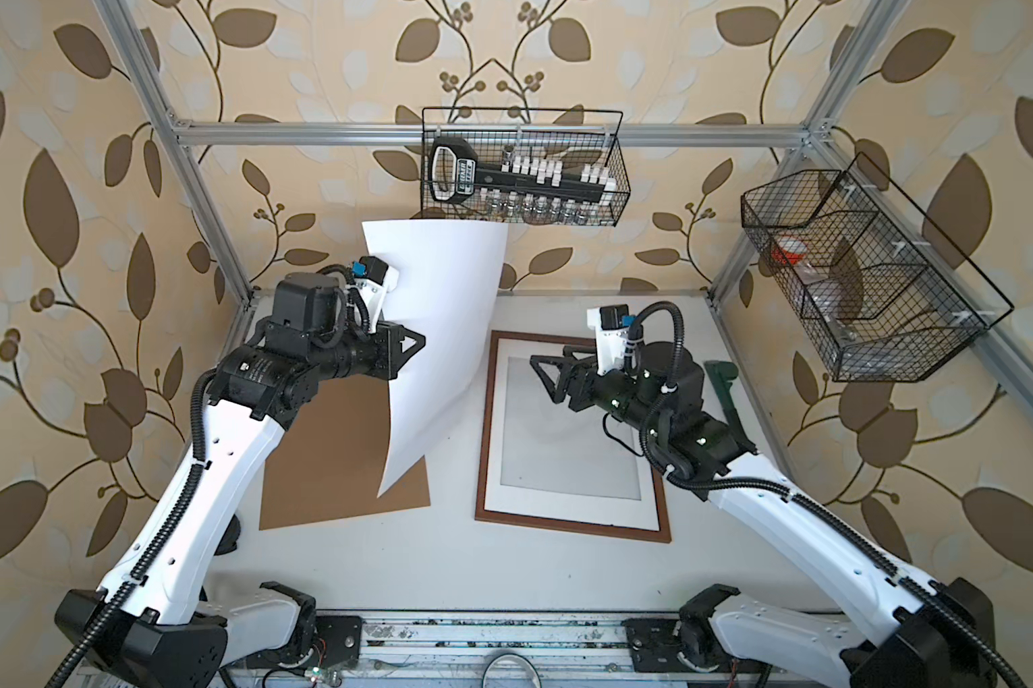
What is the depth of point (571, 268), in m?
1.20
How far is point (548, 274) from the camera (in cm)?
121.9
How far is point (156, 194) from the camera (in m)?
0.92
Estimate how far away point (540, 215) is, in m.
0.92
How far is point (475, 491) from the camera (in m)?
0.91
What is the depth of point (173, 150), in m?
0.94
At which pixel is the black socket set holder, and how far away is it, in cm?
(456, 172), 86.2 cm
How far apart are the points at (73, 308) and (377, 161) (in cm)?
57.8
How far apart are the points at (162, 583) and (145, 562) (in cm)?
2.1
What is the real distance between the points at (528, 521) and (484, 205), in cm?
57.9
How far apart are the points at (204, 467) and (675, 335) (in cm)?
47.5
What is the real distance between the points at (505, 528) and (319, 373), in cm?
51.3
